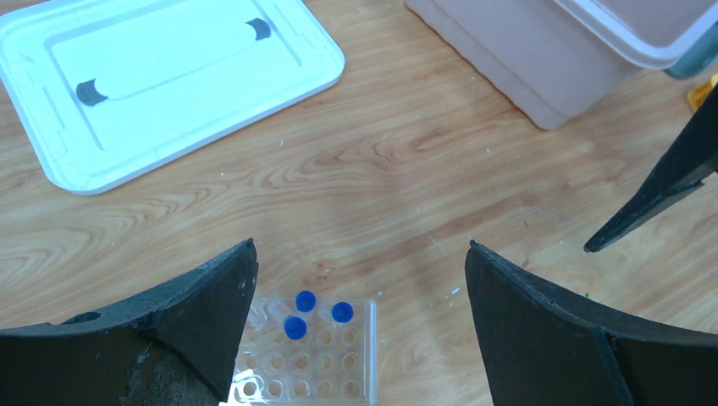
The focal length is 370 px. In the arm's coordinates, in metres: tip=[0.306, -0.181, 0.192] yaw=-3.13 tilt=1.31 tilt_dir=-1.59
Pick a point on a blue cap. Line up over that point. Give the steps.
Blue cap: pixel (342, 312)
Where the gripper would land: (337, 311)
Offset right in the picture ≈ -0.001 m
Offset up in the picture ≈ -0.013 m
Picture right, in the arm's axes = (cos(yaw), sin(yaw)) = (cos(-3.13), sin(-3.13)) = (-1.000, -0.012)
Picture up, in the arm's axes = (-sin(yaw), cos(yaw)) = (0.012, -1.000)
Move = offset right · picture right + offset up · picture up = -0.001 · (-1.000, -0.012) + (-0.013) · (0.012, -1.000) = (0.001, 0.013) m
Target = tip + move = (0.306, -0.181) + (0.001, 0.013) = (0.307, -0.168) m
Distance to move = √(0.001² + 0.013²) = 0.013 m
Lined up to begin with (within 0.02 m)? 0.013 < 0.02, so yes
